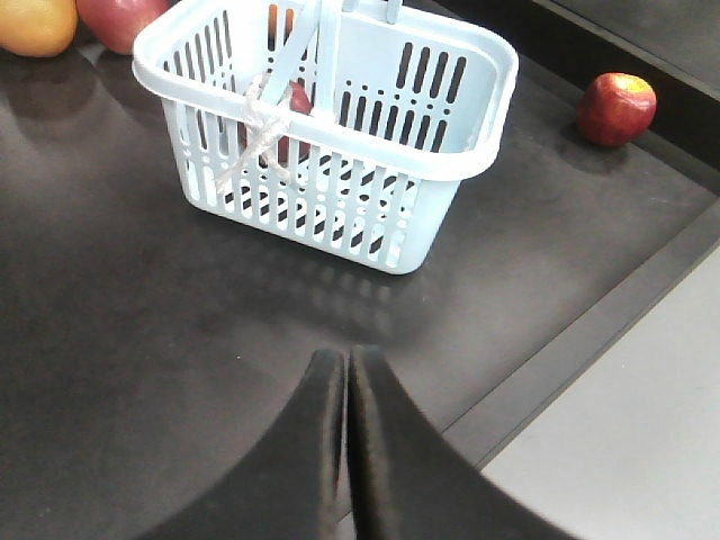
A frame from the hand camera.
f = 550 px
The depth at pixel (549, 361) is 37 cm.
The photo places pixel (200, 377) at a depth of 39 cm.
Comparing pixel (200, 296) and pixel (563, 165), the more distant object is pixel (563, 165).
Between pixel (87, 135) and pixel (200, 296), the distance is 23 cm.
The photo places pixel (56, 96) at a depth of 58 cm.
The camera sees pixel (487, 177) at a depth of 57 cm.
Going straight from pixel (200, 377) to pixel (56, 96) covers 37 cm.
